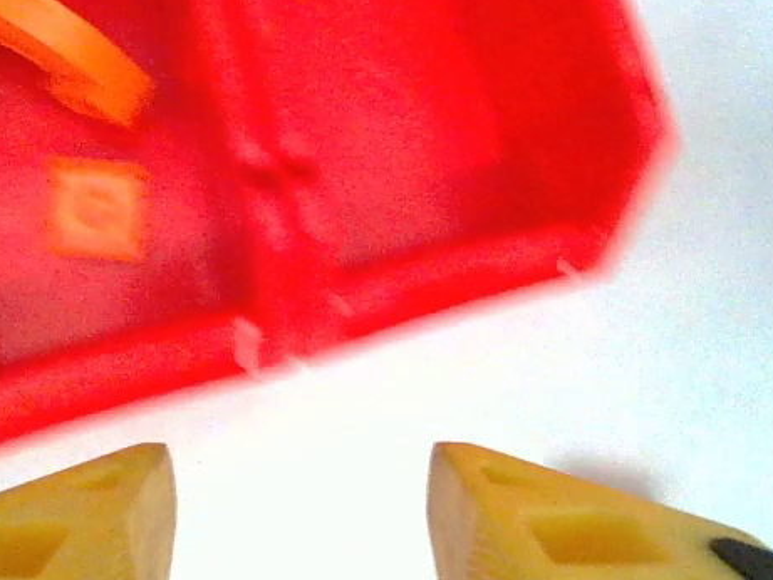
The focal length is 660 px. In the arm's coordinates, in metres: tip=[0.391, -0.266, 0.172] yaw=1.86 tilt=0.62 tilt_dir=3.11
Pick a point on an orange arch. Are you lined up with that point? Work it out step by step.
Orange arch: pixel (20, 29)
Spot straight below the gripper: (218, 391)
Offset right in the image ≈ -0.060 m
Offset up in the image ≈ 0.108 m
Image right, in the arm's axes = (cos(yaw), sin(yaw)) = (cos(1.86), sin(1.86)) = (-0.285, 0.958)
Image up, in the arm's axes = (-sin(yaw), cos(yaw)) = (-0.958, -0.285)
Move = offset right × image right + offset up × image up = -0.060 × (-0.285, 0.958) + 0.108 × (-0.958, -0.285) = (-0.086, -0.088) m
Target = tip + move = (0.391, -0.266) + (-0.086, -0.088) = (0.305, -0.354) m
Length of the move = √((-0.086)² + (-0.088)²) = 0.123 m
Lined up (within 0.02 m)? 0.123 ≥ 0.02, so no
